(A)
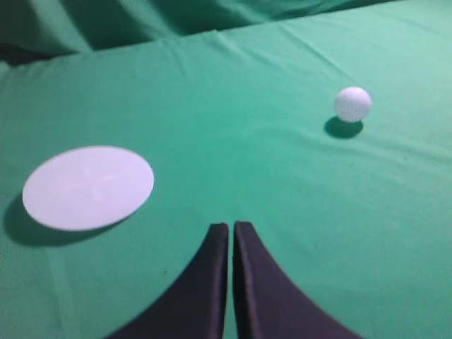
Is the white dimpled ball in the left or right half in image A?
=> right
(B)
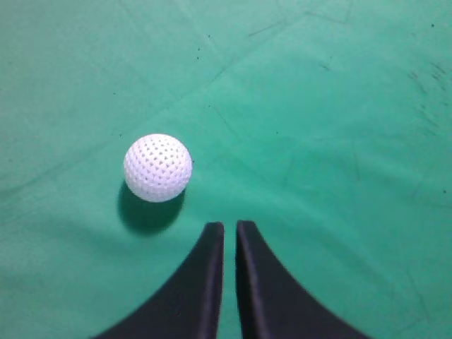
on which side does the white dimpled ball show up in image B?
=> left
